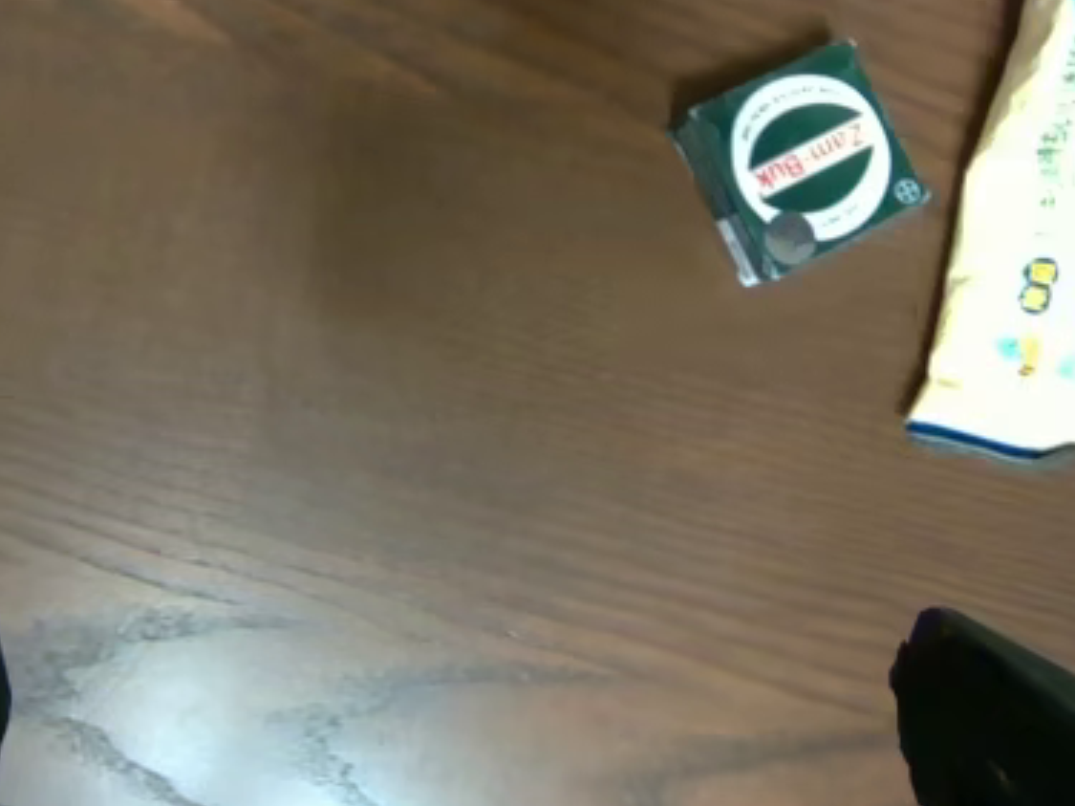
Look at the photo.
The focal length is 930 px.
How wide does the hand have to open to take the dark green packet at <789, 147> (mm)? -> 64 millimetres
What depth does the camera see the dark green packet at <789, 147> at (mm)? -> Its depth is about 303 millimetres.
